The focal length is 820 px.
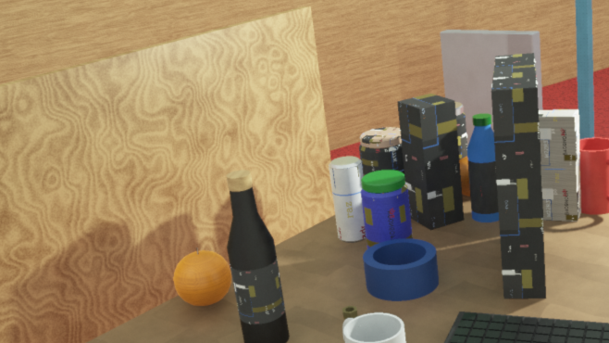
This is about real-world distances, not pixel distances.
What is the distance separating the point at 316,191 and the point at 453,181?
0.53 meters

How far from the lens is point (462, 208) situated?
1.36 meters

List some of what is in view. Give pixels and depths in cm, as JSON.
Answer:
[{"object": "bottle", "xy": [254, 270], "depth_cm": 101.5}, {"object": "can", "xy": [348, 197], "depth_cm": 131.1}, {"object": "jar", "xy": [385, 207], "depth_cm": 120.6}]

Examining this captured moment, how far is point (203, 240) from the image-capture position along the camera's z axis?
63.47 inches

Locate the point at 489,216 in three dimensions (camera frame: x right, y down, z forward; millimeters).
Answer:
(303, 74, 1338)

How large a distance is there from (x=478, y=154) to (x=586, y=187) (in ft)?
0.59

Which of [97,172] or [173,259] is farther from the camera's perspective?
[173,259]

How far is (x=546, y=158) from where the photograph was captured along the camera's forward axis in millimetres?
1282

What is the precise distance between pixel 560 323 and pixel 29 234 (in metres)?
0.85

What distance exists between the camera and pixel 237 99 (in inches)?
64.07

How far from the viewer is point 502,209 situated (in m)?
1.05

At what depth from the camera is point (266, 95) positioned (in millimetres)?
1679

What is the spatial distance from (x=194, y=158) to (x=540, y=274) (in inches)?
29.15

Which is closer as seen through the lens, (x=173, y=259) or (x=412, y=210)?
(x=412, y=210)

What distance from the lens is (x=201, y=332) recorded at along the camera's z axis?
1123 mm

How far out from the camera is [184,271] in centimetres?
116.7

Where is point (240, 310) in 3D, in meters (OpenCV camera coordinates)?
(-0.082, 0.176, 1.047)
